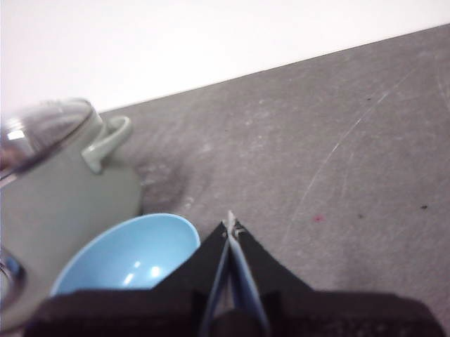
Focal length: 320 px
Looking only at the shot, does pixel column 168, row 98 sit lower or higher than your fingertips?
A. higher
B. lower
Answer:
A
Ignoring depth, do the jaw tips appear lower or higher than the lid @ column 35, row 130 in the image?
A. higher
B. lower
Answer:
B
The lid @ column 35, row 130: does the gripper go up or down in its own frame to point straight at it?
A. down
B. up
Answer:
A
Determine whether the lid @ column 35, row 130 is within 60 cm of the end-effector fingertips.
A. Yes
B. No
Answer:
A
